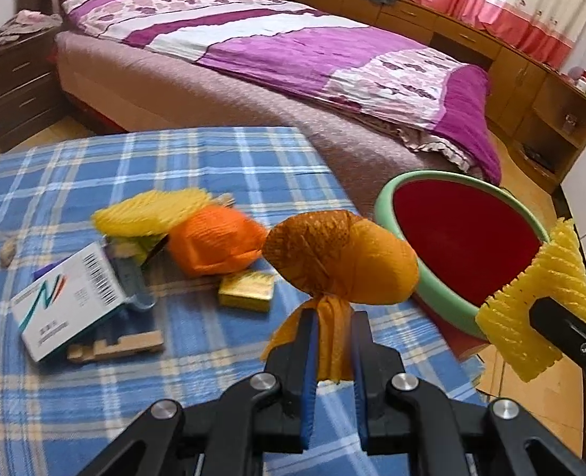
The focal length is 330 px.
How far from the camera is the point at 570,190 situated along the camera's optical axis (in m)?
1.561

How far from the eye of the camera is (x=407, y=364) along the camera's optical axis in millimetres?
237

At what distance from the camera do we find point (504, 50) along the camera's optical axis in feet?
6.528

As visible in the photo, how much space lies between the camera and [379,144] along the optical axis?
0.698m

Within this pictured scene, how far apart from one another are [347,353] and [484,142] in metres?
0.737

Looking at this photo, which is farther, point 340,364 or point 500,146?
point 500,146

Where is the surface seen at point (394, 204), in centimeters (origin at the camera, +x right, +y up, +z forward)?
(12.0, 4.0, 37.4)

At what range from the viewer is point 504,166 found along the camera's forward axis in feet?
6.302

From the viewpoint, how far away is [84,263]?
19.5 cm

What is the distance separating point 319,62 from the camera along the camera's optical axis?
0.817m

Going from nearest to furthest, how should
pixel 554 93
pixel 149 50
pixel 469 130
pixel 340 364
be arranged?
pixel 340 364 < pixel 469 130 < pixel 149 50 < pixel 554 93

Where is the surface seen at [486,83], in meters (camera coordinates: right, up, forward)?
(1.139, 0.949, 1.561)

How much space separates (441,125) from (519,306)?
635 millimetres

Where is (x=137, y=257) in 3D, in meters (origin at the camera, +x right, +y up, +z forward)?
(-0.127, -0.016, 0.245)

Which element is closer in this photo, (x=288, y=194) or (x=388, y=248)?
(x=388, y=248)

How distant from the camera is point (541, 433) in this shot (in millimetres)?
46

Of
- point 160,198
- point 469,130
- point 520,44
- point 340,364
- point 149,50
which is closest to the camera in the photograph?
point 340,364

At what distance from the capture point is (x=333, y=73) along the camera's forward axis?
76.2cm

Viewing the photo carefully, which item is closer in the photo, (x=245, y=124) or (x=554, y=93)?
(x=245, y=124)

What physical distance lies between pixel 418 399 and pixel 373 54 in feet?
4.433

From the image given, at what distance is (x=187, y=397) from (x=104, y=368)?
6.4 cm

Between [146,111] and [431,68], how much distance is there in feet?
3.775

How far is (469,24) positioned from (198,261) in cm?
328.4
